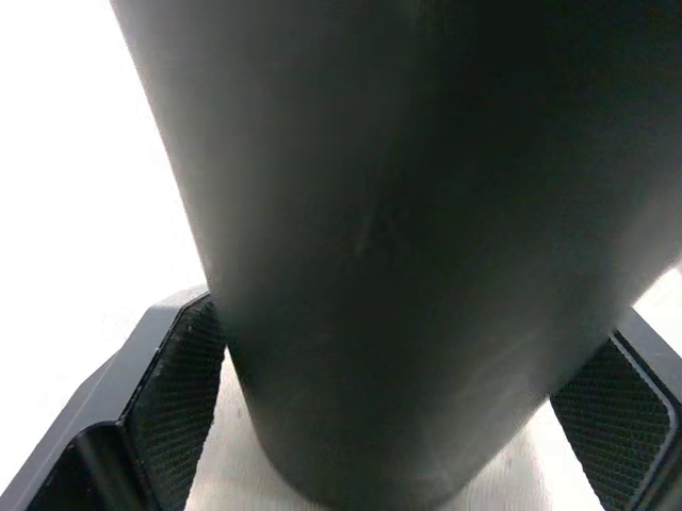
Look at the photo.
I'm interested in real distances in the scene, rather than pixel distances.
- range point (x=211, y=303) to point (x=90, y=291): 0.072 metres
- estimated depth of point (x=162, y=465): 0.064 metres
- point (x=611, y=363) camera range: 0.068 metres
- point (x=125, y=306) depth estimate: 0.127 metres
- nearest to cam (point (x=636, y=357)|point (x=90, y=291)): Point (x=636, y=357)
